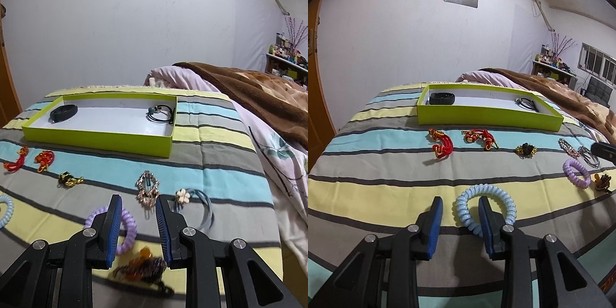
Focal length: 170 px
distance camera the rhinestone clip at (147, 188)

18.7 cm

Tell me the distance between the camera and the amber-and-dark hair clip at (139, 271).

10.2 cm

What is the depth value of the point at (114, 95)?

33.9 cm

checking depth order, the point at (154, 188) or the lime-green box at (95, 140) nearer the camera?

the point at (154, 188)

